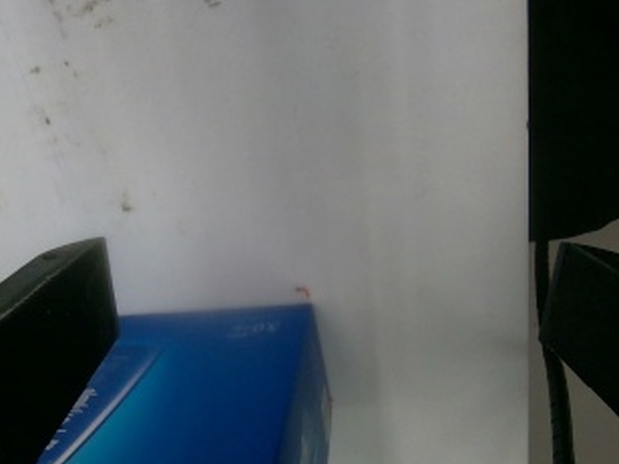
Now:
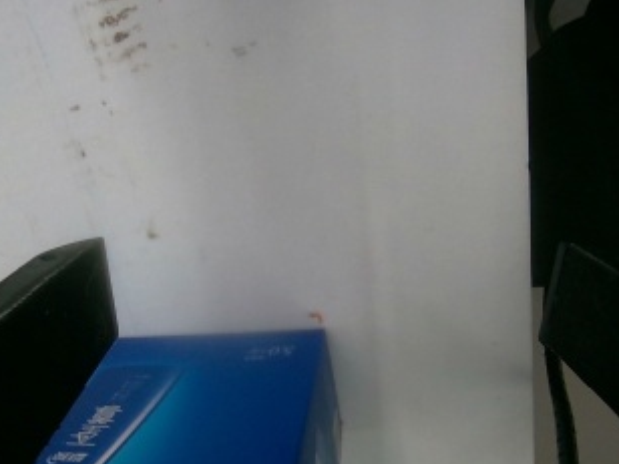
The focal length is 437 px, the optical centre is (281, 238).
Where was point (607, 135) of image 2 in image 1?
[611, 94]
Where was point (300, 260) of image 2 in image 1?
[284, 231]
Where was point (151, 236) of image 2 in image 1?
[125, 209]
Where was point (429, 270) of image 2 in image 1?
[421, 240]
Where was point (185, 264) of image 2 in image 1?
[163, 238]
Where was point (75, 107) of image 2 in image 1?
[35, 68]
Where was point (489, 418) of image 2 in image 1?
[482, 393]
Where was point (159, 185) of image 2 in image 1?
[131, 154]
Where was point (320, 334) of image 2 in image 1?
[307, 309]
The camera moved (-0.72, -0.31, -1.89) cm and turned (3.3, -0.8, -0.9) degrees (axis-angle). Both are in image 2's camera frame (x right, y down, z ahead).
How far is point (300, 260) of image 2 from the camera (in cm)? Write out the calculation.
Match in image 1: (284, 231)
Lens distortion: small
Corrected for the turn = (284, 231) rotated by (-3.3, 0.8, 0.9) degrees = (290, 256)
Shift in x = 290 - 300 = -10 px
Pixels from centre = 290 - 281 = 9 px
Depth = (focal length · move right - pixels from centre · move ahead) / shift = (437 · (-0.72) - 9 · (-1.89)) / (-10) = (-314.64 - (-17.01)) / (-10) = -297.63 / (-10) = 29.8 cm
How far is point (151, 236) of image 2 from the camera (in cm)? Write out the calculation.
Match in image 1: (125, 209)
Lens distortion: small
Corrected for the turn = (125, 209) rotated by (-3.3, 0.8, 0.9) degrees = (132, 232)
Shift in x = 132 - 151 = -19 px
Pixels from centre = 132 - 281 = -149 px
Depth = (focal length · move right - pixels from centre · move ahead) / shift = (437 · (-0.72) - (-149) · (-1.89)) / (-19) = (-314.64 - 281.61) / (-19) = -596.25 / (-19) = 31.4 cm
